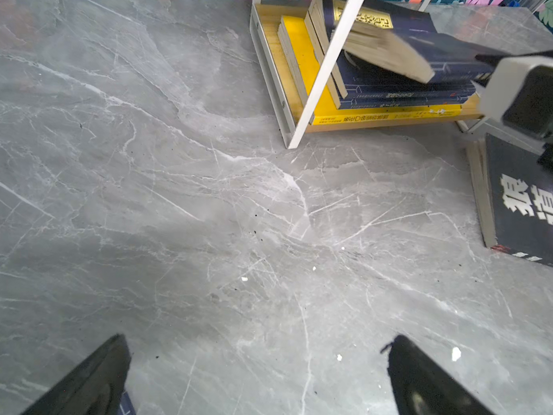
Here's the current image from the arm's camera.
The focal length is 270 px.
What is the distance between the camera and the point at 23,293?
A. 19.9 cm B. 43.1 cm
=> A
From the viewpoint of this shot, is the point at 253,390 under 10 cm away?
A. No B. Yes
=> A
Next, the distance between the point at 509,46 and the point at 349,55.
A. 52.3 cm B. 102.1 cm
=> A
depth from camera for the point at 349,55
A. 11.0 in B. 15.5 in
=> A
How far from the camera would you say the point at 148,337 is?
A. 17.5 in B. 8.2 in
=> B
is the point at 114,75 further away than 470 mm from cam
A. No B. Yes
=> A
